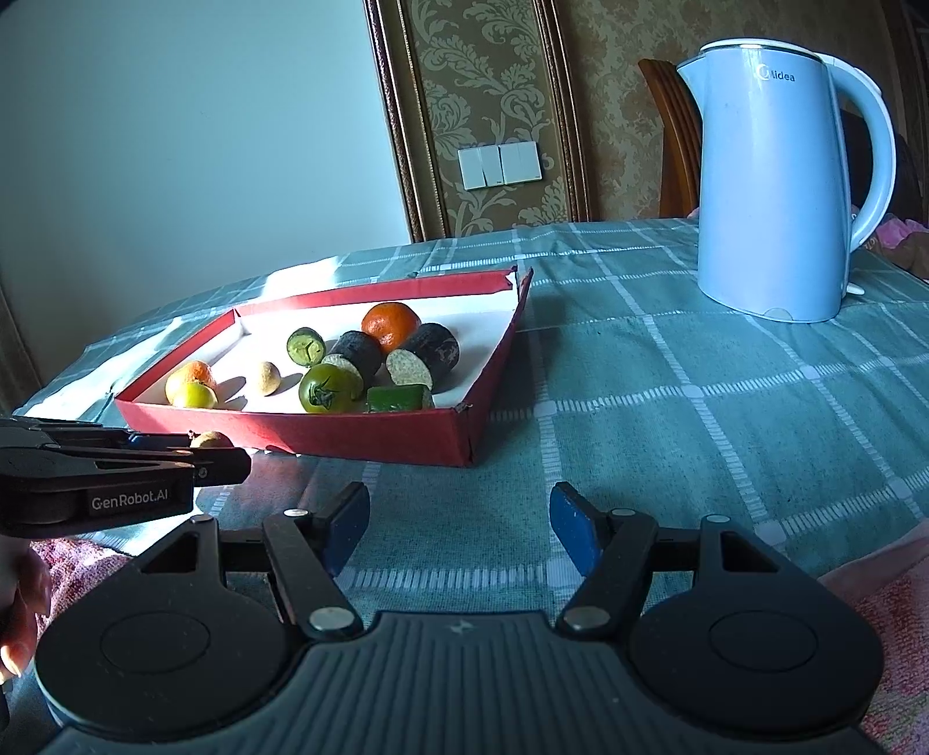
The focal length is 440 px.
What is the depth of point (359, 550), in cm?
17.3
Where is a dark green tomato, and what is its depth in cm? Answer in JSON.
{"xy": [327, 389], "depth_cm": 24.4}
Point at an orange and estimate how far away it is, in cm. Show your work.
Position in the image: (392, 323)
Edges: (374, 337), (406, 305)
Span in pixels = √((406 − 374)² + (337 − 305)²) = 45 px
Real span ≈ 3.1 cm
Depth = focal length × real span ÷ span in pixels = 440 × 3.1 ÷ 45 = 30.3 cm
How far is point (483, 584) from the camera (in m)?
0.149
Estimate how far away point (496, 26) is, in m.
0.684
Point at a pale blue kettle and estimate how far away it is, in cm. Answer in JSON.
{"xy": [778, 232], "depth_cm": 25.1}
